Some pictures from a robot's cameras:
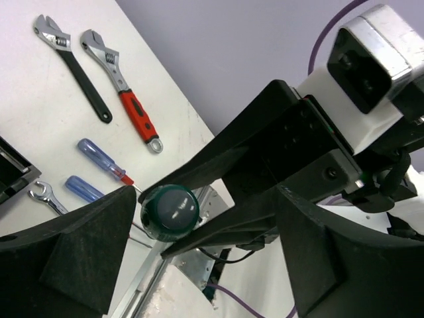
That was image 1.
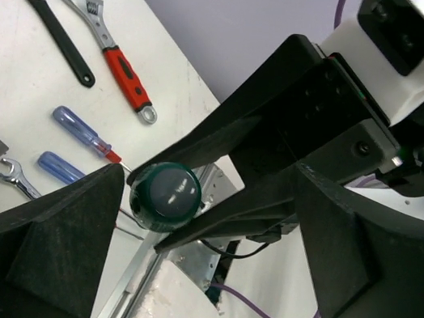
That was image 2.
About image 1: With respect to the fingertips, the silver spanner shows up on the left side of the frame.
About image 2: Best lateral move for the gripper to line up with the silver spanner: left.
